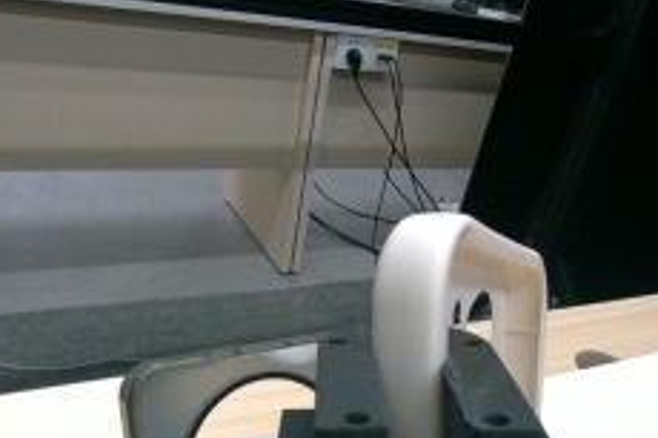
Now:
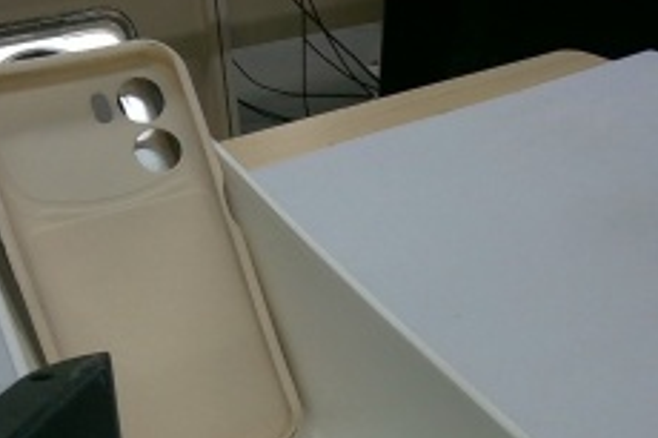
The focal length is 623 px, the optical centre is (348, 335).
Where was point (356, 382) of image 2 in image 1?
out of view
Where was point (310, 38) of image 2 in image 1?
[392, 173]
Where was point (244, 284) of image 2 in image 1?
out of view
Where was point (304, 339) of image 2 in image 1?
out of view
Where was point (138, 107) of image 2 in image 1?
out of view
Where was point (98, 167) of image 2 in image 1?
out of view
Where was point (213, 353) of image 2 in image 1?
out of view
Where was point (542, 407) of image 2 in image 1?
out of view
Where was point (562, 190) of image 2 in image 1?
out of view
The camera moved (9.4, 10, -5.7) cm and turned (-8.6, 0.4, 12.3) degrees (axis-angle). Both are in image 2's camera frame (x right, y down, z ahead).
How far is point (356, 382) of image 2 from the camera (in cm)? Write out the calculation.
In image 1: out of view, so can't triangulate
Depth by eye ≈ 20.8 cm
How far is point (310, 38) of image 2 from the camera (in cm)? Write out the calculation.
In image 1: (392, 173)
Lens distortion: small
Without the rotation = (392, 173) rotated by (8.6, -0.4, -12.3) degrees = (342, 63)
Parallax in x = 342 − 310 = 32 px
Pixels from centre = 342 − 348 = -6 px
Depth = (focal length × move right − pixels from centre × move ahead) / parallax = (623 × 9.4 − (-6) × (-5.7)) / 32 = (5856.2 − 34.2) / 32 = 5822 / 32 = 181.9 cm
